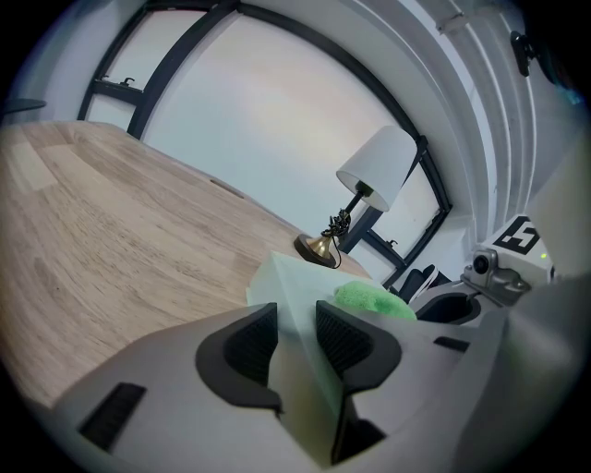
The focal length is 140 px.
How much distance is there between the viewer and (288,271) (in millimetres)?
136

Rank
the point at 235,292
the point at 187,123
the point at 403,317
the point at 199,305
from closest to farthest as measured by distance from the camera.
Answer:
the point at 403,317, the point at 199,305, the point at 235,292, the point at 187,123

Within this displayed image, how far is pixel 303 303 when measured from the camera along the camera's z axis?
108 millimetres

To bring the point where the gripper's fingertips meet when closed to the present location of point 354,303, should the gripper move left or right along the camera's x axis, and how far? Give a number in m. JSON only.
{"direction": "right", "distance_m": 0.033}

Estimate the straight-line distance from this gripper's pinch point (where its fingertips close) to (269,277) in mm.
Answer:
43

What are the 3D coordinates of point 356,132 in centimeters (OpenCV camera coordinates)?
(38.0, -64.1, 70.0)

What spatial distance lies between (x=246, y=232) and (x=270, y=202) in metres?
0.602

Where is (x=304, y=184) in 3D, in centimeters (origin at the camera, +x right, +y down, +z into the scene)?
(5.5, -31.5, 80.8)

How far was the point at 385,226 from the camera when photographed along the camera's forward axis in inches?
39.85

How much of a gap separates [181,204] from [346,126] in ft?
3.027

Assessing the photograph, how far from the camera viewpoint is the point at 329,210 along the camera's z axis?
0.907 meters

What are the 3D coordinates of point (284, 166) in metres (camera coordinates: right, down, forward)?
(-0.058, -0.400, 0.748)

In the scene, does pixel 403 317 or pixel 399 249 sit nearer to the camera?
pixel 403 317

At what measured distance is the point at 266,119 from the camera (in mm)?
616

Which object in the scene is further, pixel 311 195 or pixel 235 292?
pixel 311 195

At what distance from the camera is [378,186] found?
23.9 cm

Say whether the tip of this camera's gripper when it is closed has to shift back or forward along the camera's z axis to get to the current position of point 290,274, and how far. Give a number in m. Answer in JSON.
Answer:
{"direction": "forward", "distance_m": 0.022}

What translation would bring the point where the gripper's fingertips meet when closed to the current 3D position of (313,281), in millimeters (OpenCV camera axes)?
(12, -5, 34)

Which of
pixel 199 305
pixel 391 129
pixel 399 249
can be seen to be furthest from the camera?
pixel 399 249

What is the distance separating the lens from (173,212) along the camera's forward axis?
0.169m

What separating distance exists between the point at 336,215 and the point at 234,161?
72.8 cm

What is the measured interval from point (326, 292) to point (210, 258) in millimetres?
143

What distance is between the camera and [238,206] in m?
0.344

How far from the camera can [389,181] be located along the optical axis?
23.9 cm

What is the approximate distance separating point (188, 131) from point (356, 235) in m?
1.252

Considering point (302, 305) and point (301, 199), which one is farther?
point (301, 199)

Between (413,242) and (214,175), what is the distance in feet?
5.856
